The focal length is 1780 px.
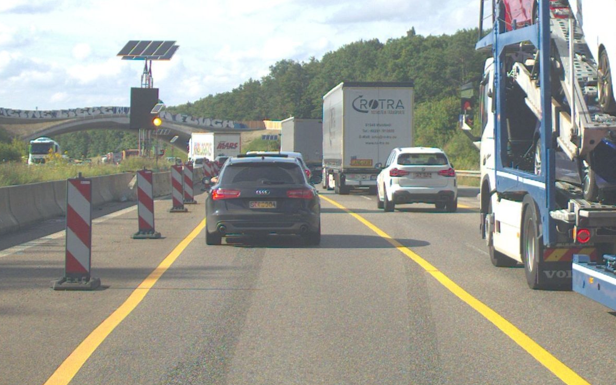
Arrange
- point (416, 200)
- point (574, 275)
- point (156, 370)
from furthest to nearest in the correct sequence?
1. point (416, 200)
2. point (574, 275)
3. point (156, 370)

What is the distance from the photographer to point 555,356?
13396mm

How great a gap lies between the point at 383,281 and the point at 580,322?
506cm

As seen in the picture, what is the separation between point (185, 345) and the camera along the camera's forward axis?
45.6 ft

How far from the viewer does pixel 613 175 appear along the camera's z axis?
1770 centimetres

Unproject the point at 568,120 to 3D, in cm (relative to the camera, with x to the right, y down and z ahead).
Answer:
(263, -72, 1794)

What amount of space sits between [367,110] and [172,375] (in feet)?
168

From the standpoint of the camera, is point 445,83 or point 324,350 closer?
point 324,350

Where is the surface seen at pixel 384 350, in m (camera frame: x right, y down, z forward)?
(0.59, 1.22, 13.79)

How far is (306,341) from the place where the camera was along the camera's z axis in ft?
47.0

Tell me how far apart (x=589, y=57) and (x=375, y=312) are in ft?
11.3

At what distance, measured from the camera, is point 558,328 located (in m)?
15.6

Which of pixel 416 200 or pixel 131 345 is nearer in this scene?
pixel 131 345

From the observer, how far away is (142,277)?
21.2 meters

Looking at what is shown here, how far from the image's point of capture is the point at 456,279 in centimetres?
2105

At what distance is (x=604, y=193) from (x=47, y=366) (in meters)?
7.85

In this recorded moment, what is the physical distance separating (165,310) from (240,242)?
11.4 metres

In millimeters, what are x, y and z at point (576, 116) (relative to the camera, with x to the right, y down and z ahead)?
(2721, -764, 18021)

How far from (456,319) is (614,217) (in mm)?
2191

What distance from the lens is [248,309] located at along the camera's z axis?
1705cm

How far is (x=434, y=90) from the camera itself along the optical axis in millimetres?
63078

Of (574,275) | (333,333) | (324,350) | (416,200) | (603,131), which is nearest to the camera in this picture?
(324,350)

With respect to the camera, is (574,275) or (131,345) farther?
(574,275)
